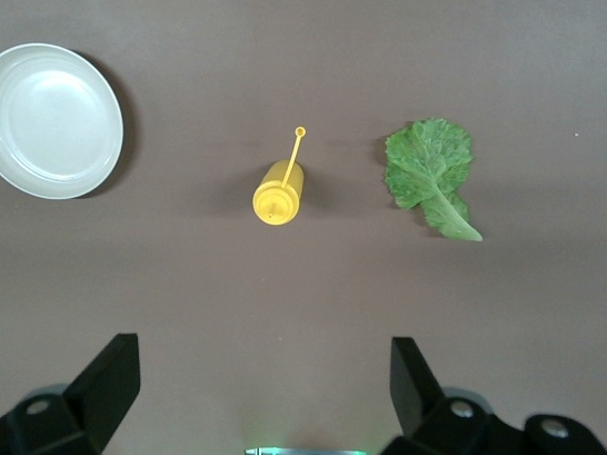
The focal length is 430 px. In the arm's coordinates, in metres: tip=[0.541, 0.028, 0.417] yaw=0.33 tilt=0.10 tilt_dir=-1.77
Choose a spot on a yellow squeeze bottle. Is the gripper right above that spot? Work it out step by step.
Yellow squeeze bottle: at (276, 199)
Spot straight below the gripper: (298, 189)
Gap right in the picture ≈ -0.021 m
Gap up in the picture ≈ -0.003 m
Picture right, in the arm's axes = (cos(yaw), sin(yaw)) = (cos(0.33), sin(0.33)) = (0.946, 0.324)
Picture up, in the arm's axes = (-sin(yaw), cos(yaw)) = (-0.324, 0.946)
Move = gap right · picture right + gap up · picture up = -0.021 · (0.946, 0.324) + (-0.003) · (-0.324, 0.946) = (-0.019, -0.010) m
New position = tip + move = (0.541, 0.028) + (-0.019, -0.010) = (0.522, 0.018) m
Distance to move = √((-0.019)² + (-0.010)²) = 0.021 m
Lined up (within 0.02 m)? 0.021 ≥ 0.02, so no
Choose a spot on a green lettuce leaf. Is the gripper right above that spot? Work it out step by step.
Green lettuce leaf: at (429, 157)
Spot straight below the gripper: (298, 189)
Gap right in the picture ≈ 0.161 m
Gap up in the picture ≈ 0.021 m
Picture right, in the arm's axes = (cos(yaw), sin(yaw)) = (cos(0.33), sin(0.33)) = (0.946, 0.324)
Picture up, in the arm's axes = (-sin(yaw), cos(yaw)) = (-0.324, 0.946)
Move = gap right · picture right + gap up · picture up = 0.161 · (0.946, 0.324) + 0.021 · (-0.324, 0.946) = (0.146, 0.072) m
New position = tip + move = (0.541, 0.028) + (0.146, 0.072) = (0.687, 0.100) m
Distance to move = √(0.146² + 0.072²) = 0.163 m
Lined up (within 0.02 m)? 0.163 ≥ 0.02, so no
